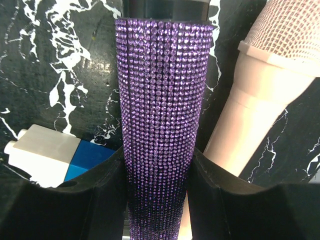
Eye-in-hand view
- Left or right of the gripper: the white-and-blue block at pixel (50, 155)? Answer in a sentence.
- That's left.
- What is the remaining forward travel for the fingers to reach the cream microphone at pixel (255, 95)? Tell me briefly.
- Roughly 10 mm.
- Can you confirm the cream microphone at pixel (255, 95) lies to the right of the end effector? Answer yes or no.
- Yes.
